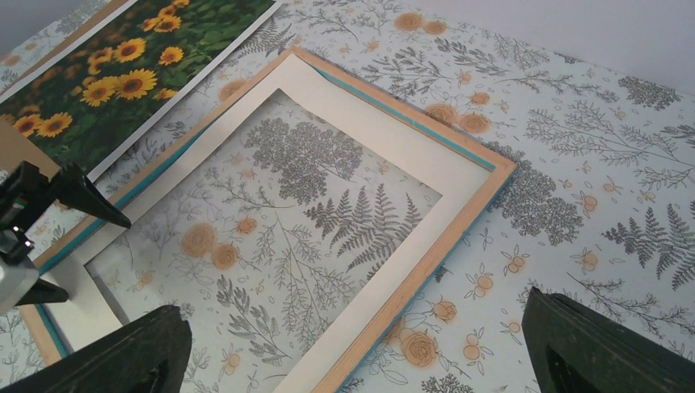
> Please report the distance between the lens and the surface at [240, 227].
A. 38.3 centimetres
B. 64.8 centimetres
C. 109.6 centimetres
A.
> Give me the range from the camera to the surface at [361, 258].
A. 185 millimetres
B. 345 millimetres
B.
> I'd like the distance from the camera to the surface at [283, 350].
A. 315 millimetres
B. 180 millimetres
A.
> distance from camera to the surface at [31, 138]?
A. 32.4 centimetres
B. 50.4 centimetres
B.
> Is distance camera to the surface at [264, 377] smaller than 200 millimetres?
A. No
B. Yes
A.
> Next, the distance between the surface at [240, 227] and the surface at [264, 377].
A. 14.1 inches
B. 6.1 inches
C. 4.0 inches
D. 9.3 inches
B.
